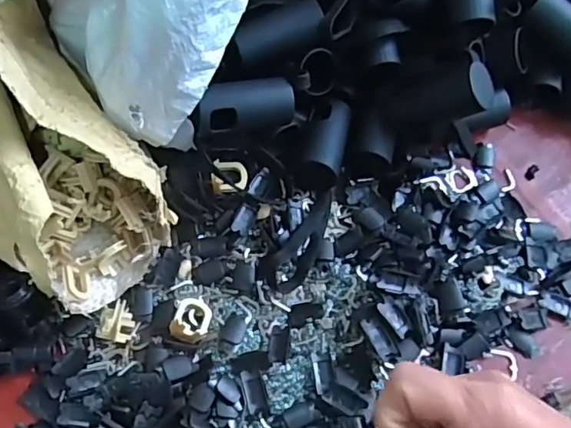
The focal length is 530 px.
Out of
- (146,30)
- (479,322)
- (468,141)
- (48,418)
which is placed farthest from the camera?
(468,141)

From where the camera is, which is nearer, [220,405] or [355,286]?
[220,405]

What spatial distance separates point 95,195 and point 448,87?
246 mm

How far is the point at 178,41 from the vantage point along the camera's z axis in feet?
0.881

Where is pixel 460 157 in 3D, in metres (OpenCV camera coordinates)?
(0.125, -0.041, 0.404)

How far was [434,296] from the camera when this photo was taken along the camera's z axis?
1.128 feet

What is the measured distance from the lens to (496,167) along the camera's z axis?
16.06 inches

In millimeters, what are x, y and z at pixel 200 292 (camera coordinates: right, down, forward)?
(-55, 51, 341)

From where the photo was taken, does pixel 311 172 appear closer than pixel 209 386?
No

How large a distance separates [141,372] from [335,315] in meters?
0.124

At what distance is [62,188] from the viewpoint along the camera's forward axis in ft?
1.064

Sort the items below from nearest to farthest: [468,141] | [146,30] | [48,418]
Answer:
[146,30] < [48,418] < [468,141]

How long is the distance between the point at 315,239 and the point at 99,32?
18.0 cm

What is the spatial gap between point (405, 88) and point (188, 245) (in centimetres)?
18.5

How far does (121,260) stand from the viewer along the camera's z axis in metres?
0.336

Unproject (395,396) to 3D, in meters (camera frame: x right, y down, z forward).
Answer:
(0.046, 0.077, 0.232)

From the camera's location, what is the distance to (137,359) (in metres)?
0.318

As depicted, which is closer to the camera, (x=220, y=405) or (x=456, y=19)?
(x=220, y=405)

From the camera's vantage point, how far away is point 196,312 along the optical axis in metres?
0.332

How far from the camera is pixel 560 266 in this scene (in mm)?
374

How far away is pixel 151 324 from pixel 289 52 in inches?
7.77

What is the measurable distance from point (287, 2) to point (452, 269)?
203mm

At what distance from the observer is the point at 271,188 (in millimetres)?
367
